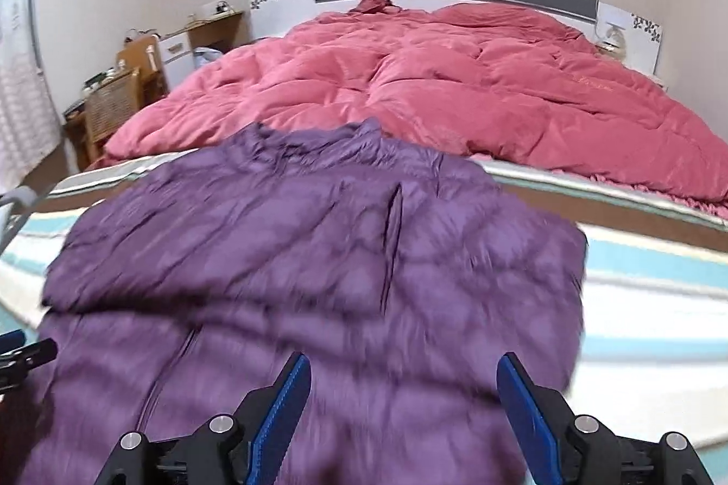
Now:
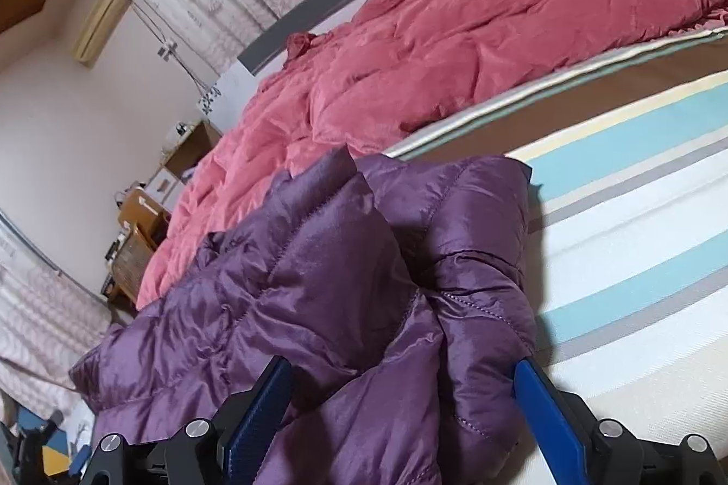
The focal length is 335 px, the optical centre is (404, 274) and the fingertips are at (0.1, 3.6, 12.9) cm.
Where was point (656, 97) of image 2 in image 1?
[669, 244]
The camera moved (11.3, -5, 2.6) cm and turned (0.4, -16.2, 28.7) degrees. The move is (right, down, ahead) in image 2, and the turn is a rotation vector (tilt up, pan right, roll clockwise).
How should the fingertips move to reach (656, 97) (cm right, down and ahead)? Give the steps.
Same point in image 1: (669, 244)
Lens distortion: too large to triangulate
Depth by eye ≈ 16.6 cm
Right of the camera ≈ 18.4 cm
Down from the camera ≈ -12.9 cm
Offset = (right, down, depth) - fingertips = (18.4, -12.9, 16.6) - (0.1, 3.6, 12.9) = (18.3, -16.5, 3.7) cm
Would closing now pinch that exact spot? no
